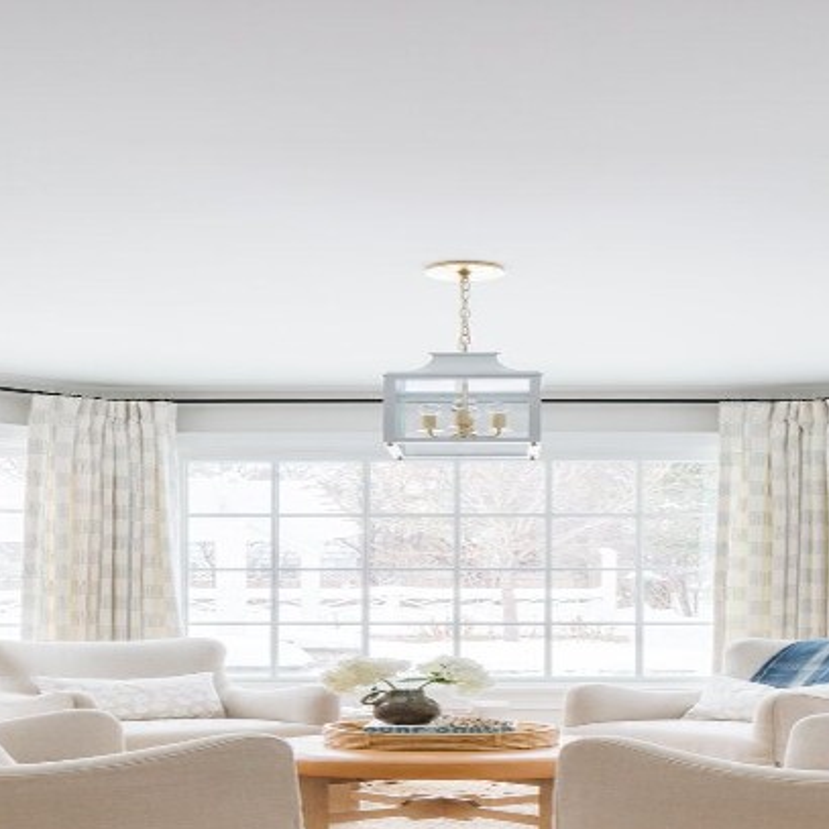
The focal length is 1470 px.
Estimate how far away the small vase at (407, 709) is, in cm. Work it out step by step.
Endpoints: (364, 702), (437, 701)
True span ≈ 26.3 cm
Span in the image = √((437 − 364)² + (702 − 701)²) = 73 px
Depth = focal length × true span ÷ span in the image = 1470 × 26.3 ÷ 73 = 529.6 cm
